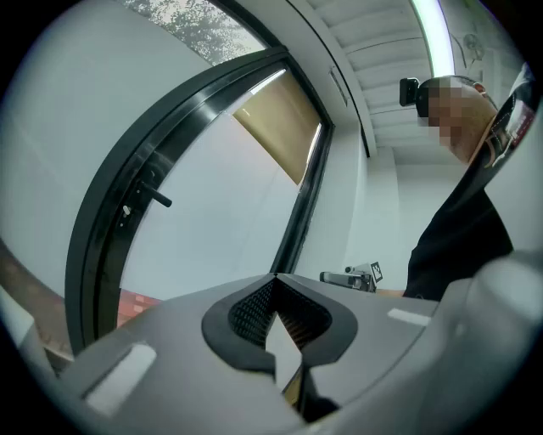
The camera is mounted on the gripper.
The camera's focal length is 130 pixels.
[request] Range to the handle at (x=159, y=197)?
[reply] Roughly 31.1 cm.
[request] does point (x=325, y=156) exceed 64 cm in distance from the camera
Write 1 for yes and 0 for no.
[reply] 1
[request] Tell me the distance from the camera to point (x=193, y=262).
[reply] Roughly 44.0 cm.
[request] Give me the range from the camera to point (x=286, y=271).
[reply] Roughly 78.3 cm.
